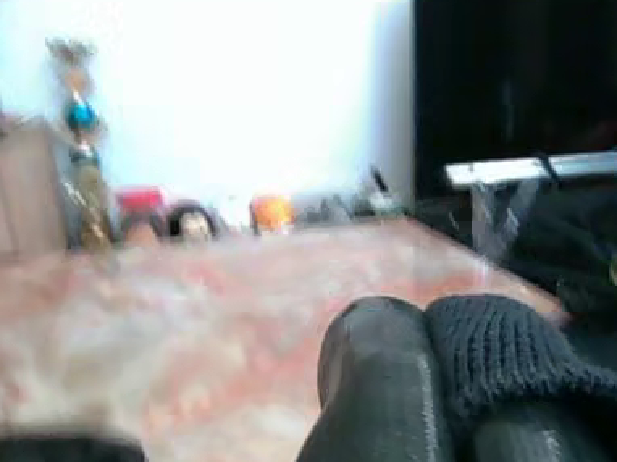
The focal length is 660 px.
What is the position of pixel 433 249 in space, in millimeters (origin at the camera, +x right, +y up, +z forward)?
(165, -24, 852)

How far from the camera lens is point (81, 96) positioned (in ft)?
5.017

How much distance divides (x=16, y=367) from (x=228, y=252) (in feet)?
1.150

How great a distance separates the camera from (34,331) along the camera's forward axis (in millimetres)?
676

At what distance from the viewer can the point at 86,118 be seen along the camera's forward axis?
1541 millimetres

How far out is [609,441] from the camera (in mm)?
59

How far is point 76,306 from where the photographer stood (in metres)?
0.738

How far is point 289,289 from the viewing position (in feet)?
2.419

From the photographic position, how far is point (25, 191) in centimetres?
115.3

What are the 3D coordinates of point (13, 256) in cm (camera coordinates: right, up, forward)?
(-40.4, -3.7, 95.3)

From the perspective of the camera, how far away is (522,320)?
71 millimetres

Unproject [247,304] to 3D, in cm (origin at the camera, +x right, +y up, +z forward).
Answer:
(-6.3, -7.8, 69.9)

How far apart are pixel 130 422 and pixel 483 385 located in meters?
0.462

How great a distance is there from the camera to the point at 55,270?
87.6 cm
